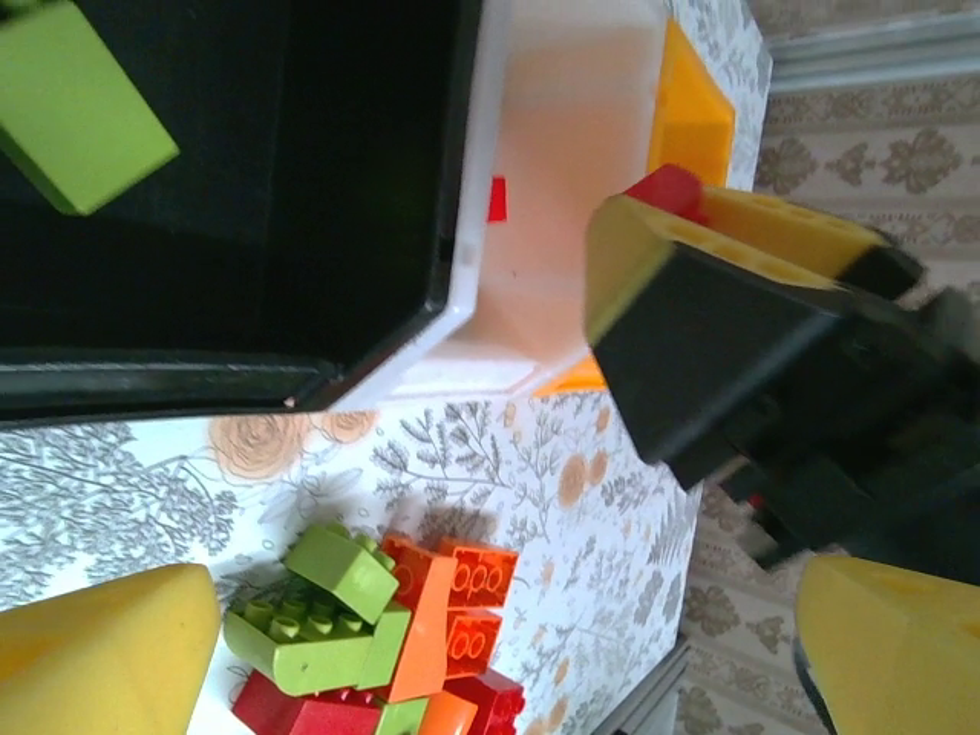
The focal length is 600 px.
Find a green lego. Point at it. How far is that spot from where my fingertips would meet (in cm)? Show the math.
Where the fingertips would meet: at (506, 586), depth: about 9.4 cm
Green lego: at (348, 567), depth: about 22.2 cm
Ahead = object depth - fingertip depth = 22.2 - 9.4 = 12.8 cm
Right of the fingertips: about -5.7 cm
Down from the fingertips: about 4.0 cm
Total distance = sqrt(ahead^2 + right^2 + down^2) = sqrt(12.8^2 + (-5.7)^2 + 4.0^2) = 14.6 cm
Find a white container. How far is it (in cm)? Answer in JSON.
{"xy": [584, 65], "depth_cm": 26.6}
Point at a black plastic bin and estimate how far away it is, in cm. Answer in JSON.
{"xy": [247, 282], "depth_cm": 19.9}
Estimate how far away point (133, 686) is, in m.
0.075
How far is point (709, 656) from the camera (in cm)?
76.1
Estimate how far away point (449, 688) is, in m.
0.321
